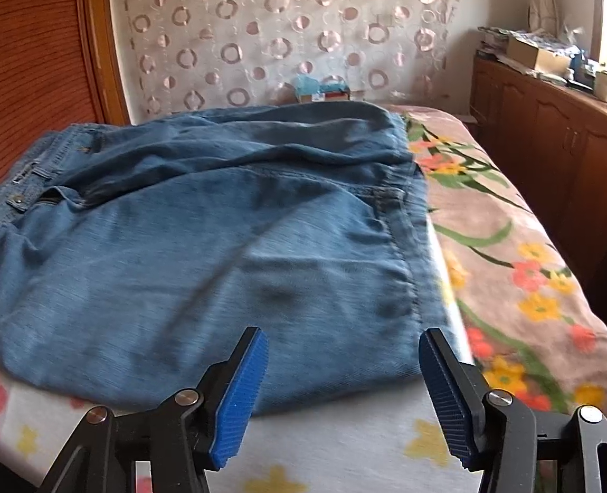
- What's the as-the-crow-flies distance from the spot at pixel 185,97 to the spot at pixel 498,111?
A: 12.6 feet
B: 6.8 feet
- B
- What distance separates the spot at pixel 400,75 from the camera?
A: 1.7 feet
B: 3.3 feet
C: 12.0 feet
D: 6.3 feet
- D
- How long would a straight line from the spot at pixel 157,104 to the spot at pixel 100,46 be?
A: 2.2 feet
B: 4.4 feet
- A
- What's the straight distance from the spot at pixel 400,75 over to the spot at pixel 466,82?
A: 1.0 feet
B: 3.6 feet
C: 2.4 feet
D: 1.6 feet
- D
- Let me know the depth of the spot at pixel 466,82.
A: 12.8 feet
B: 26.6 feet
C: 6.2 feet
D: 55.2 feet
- C
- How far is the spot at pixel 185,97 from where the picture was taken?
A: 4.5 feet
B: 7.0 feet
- B
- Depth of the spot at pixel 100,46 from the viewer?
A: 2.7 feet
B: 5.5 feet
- B
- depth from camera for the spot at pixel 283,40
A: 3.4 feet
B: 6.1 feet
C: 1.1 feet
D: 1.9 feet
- B
